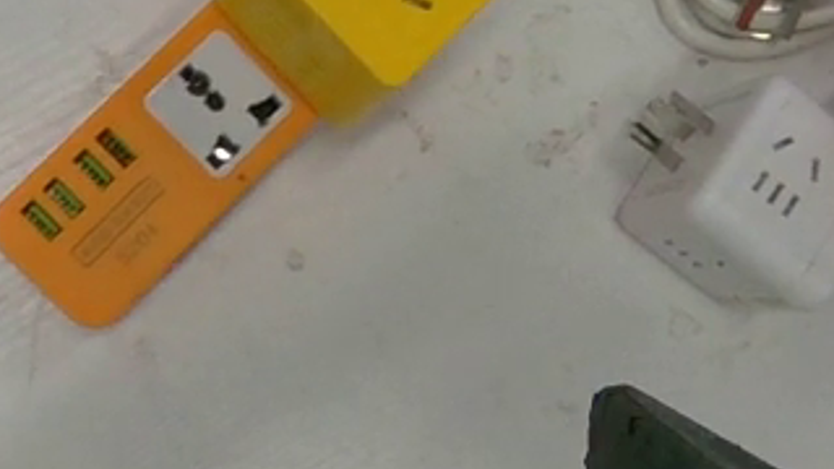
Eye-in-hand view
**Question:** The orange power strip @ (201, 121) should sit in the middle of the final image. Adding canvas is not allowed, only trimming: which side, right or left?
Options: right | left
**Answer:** right

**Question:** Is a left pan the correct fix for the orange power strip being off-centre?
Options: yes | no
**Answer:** yes

